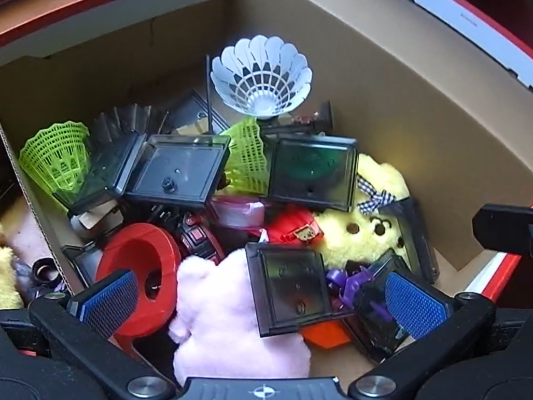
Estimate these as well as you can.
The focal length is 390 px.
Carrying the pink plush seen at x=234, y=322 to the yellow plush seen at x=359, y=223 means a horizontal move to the right in the frame.
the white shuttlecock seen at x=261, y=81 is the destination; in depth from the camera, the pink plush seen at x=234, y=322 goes farther
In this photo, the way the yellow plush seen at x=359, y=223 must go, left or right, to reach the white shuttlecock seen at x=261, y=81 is left.
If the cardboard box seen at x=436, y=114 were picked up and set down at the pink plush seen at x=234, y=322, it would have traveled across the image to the left.
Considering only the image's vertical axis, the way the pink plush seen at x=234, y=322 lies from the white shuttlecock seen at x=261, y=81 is down.
